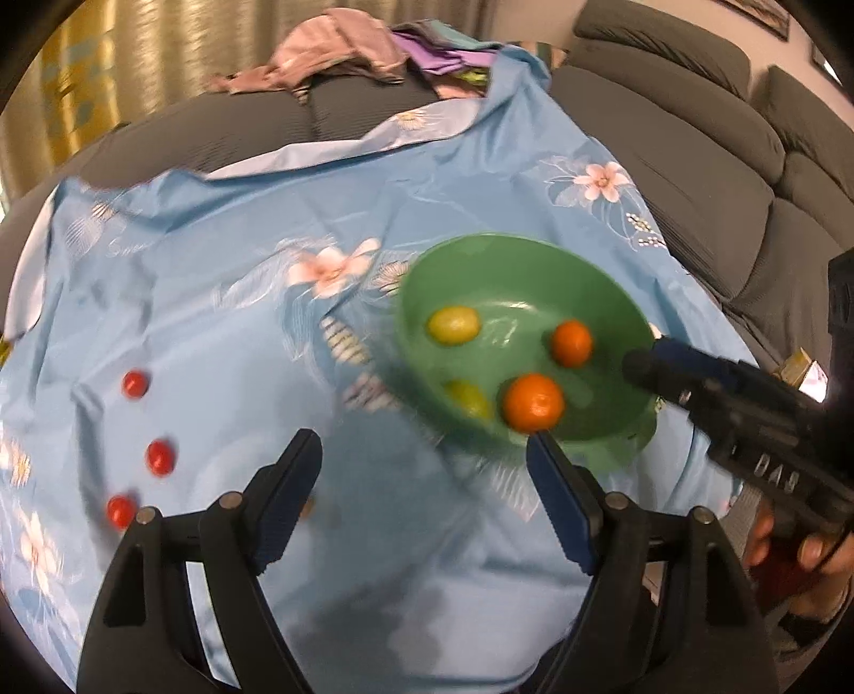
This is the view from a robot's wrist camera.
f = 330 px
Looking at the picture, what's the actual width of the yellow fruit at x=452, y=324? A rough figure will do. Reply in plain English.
3 centimeters
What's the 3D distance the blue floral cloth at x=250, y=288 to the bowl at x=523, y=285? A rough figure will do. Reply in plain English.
approx 27 centimeters
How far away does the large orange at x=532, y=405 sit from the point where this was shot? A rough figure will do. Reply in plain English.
Approximately 22 centimeters.
